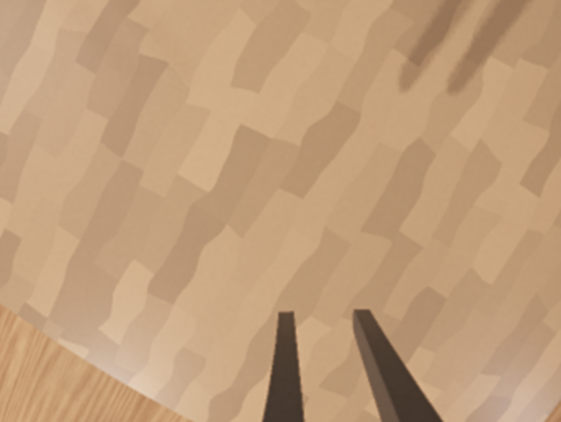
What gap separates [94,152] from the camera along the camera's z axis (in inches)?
6.23

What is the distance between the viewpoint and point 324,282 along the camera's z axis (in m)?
0.165

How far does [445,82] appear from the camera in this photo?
0.496 feet

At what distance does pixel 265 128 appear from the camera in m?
0.155

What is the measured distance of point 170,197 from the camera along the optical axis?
0.161 meters

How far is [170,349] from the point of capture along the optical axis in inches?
6.75

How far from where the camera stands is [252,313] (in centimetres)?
16.8

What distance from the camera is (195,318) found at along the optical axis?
16.9cm

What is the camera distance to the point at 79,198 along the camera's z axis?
16.2cm
